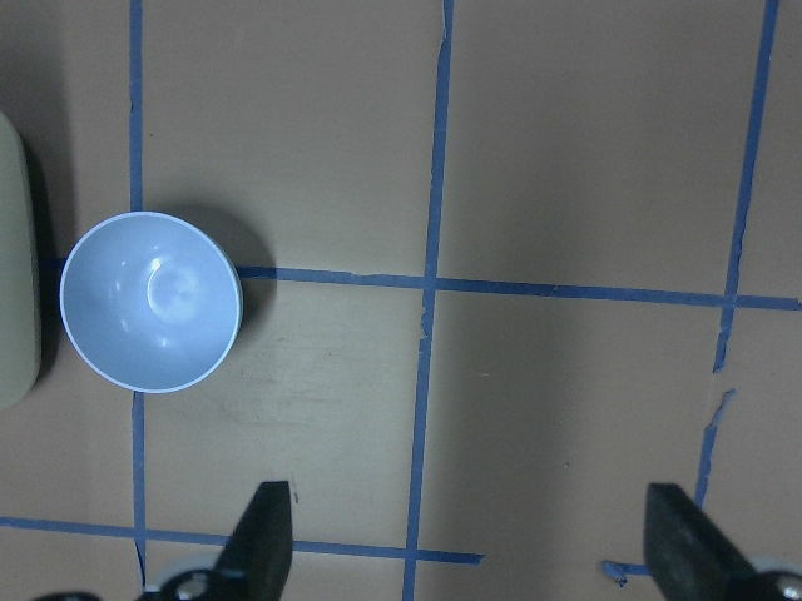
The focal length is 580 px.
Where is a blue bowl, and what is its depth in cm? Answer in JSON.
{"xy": [152, 293], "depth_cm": 48.0}
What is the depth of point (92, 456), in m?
0.51
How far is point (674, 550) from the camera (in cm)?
12.8
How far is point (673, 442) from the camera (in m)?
0.49
